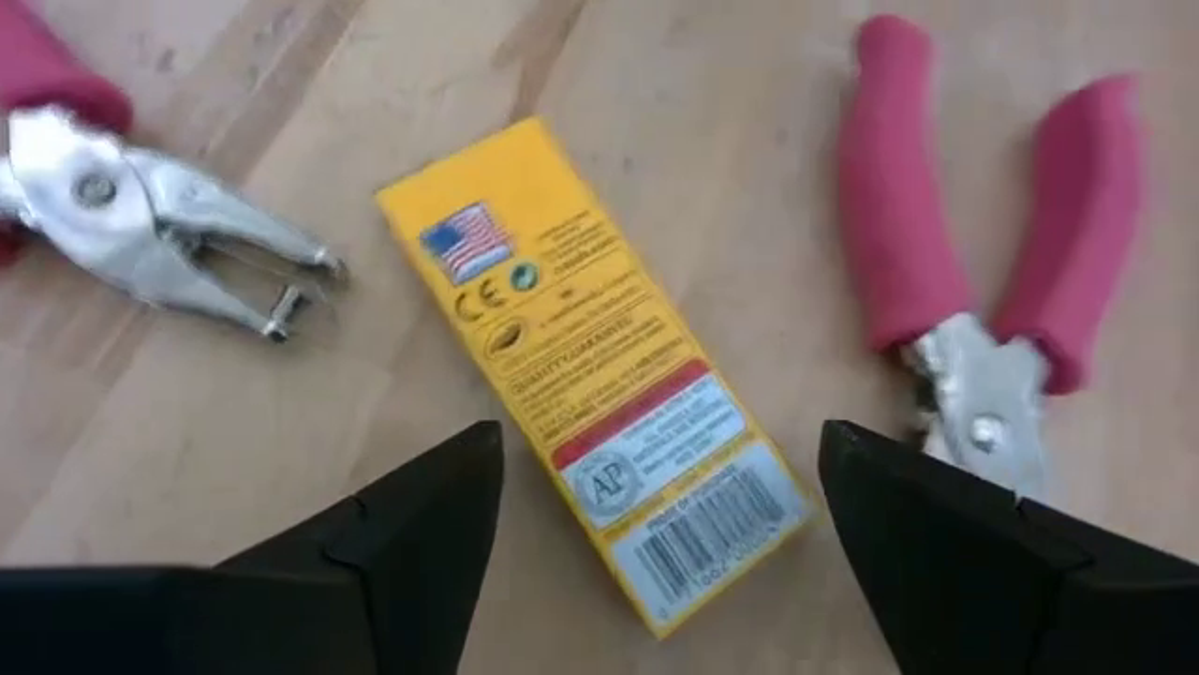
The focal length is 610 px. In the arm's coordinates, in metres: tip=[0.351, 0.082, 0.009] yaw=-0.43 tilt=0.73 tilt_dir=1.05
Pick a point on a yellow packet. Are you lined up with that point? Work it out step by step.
Yellow packet: pixel (600, 383)
Going straight down, the gripper lands at: (661, 441)
Error right in the image: about -0.011 m
Error up in the image: about 0.009 m
Image right, in the arm's axes = (cos(yaw), sin(yaw)) = (cos(-0.43), sin(-0.43)) = (0.909, -0.417)
Image up, in the arm's axes = (-sin(yaw), cos(yaw)) = (0.417, 0.909)
Move = error right * image right + error up * image up = -0.011 * (0.909, -0.417) + 0.009 * (0.417, 0.909) = (-0.006, 0.013) m
New position = tip + move = (0.351, 0.082) + (-0.006, 0.013) = (0.345, 0.095) m
Distance to move = sqrt((-0.006)^2 + 0.013^2) = 0.014 m
Lined up (within 0.02 m)? 0.014 < 0.02, so yes
